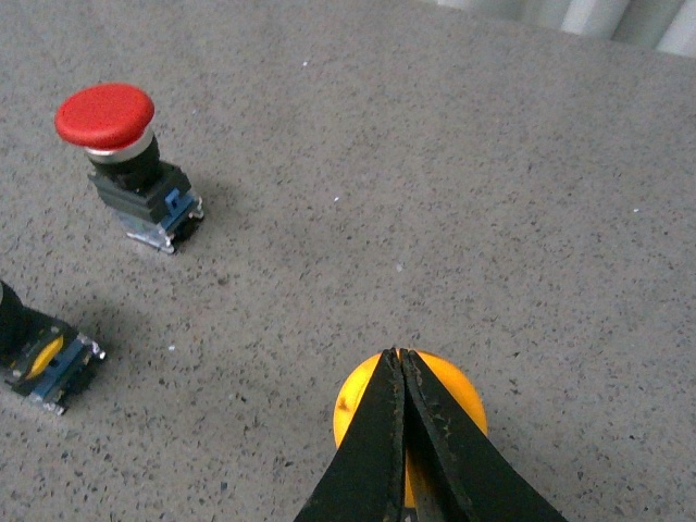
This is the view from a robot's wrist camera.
(1) Would a 9 cm slot accommodate the red-capped button seen at <104, 116> widthwise? Reply YES or NO.
Solution: YES
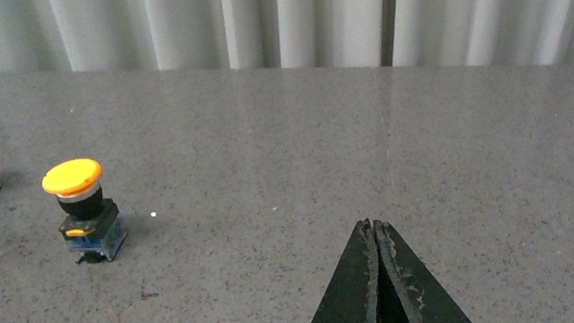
(2) Would a 1.8 cm slot accommodate the yellow cap seen at <72, 177> widthwise? Reply YES or NO.
Solution: NO
